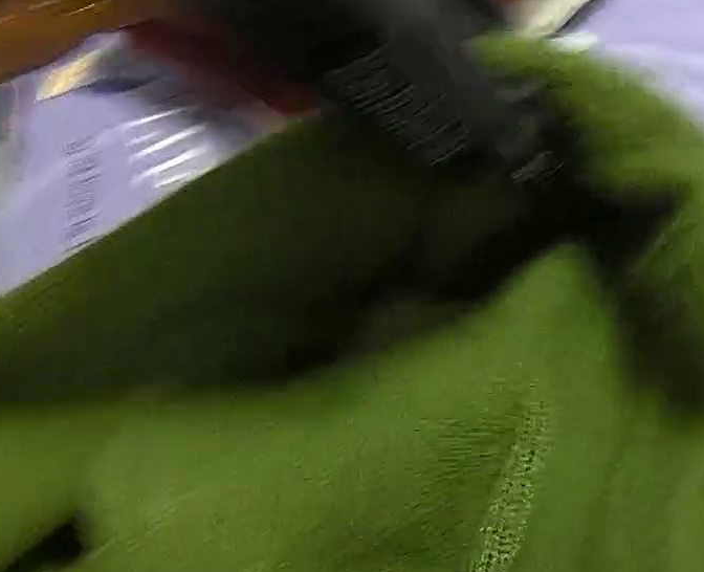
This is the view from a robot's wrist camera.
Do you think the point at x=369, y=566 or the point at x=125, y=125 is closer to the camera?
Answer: The point at x=369, y=566.
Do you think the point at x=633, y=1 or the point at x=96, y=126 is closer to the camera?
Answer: The point at x=633, y=1.
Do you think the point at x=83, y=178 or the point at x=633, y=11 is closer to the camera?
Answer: The point at x=633, y=11.
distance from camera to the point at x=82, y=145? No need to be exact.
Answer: 43 cm.
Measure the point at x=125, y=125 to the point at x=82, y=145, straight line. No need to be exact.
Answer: Around 3 cm, point to point.
